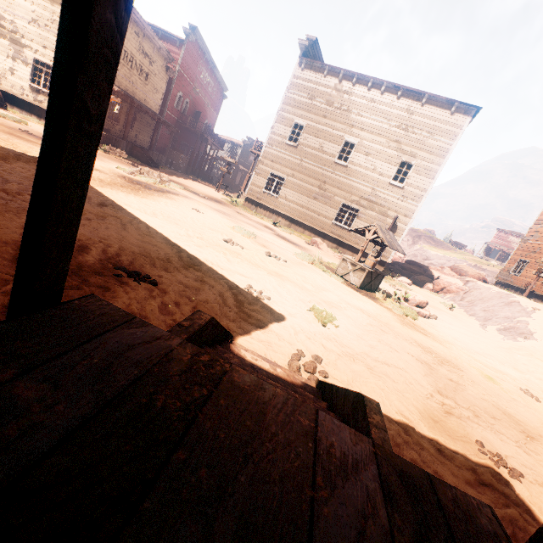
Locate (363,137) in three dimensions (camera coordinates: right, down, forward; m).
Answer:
(6.22, -9.09, 18.36)

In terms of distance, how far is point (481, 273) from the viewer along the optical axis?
24.2m

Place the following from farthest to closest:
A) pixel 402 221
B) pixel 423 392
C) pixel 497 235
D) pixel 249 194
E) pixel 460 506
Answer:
1. pixel 497 235
2. pixel 249 194
3. pixel 402 221
4. pixel 423 392
5. pixel 460 506

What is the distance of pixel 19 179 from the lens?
525 cm

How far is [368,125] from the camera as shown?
59.6ft

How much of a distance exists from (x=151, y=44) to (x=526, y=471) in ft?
95.9

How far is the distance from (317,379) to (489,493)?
189cm

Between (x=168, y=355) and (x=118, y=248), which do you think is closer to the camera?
(x=168, y=355)

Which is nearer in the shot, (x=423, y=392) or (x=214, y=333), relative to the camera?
(x=214, y=333)

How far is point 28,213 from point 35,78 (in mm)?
23108

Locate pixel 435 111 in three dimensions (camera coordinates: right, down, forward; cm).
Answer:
(1015, -989, 1678)

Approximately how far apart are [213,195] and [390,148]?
501 inches

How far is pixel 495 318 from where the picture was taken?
1418cm

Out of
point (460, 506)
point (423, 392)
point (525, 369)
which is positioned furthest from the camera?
point (525, 369)

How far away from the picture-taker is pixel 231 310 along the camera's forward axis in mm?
3891

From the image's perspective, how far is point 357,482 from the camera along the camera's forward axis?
0.94 meters

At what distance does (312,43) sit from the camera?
19.4m

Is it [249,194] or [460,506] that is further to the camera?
[249,194]

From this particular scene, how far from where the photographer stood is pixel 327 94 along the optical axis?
61.9 ft

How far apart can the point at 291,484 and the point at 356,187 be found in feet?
65.6

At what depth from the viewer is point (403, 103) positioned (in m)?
17.3

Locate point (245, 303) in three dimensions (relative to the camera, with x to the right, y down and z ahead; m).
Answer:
(-0.41, 0.50, 4.30)

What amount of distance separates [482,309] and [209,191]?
20.8 meters
